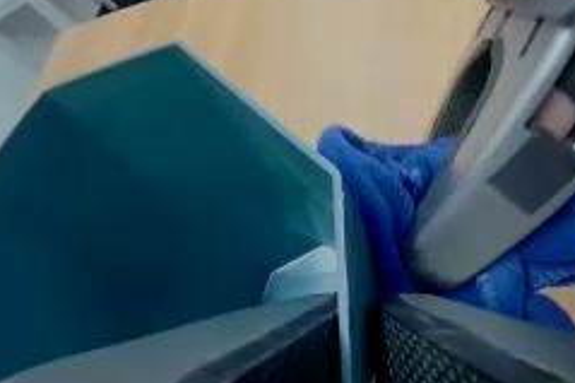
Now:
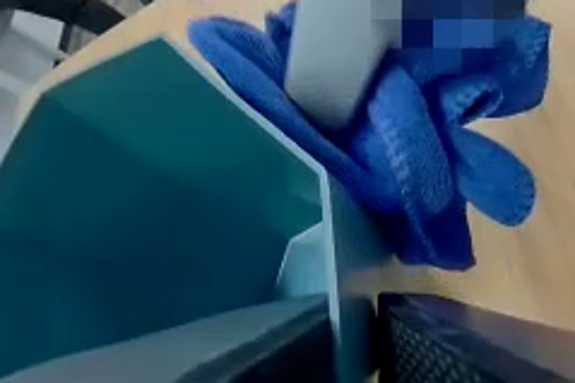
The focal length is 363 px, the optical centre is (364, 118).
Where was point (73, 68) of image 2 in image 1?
[118, 24]
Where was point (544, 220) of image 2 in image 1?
hidden
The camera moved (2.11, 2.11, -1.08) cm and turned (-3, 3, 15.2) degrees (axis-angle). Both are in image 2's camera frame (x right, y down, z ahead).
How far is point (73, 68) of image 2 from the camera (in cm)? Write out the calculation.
Match in image 1: (118, 24)
Lens distortion: too large to triangulate
Depth by eye ≈ 68.9 cm
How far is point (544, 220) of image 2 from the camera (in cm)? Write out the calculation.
Match in image 1: hidden, so can't triangulate
Depth by eye ≈ 33.9 cm
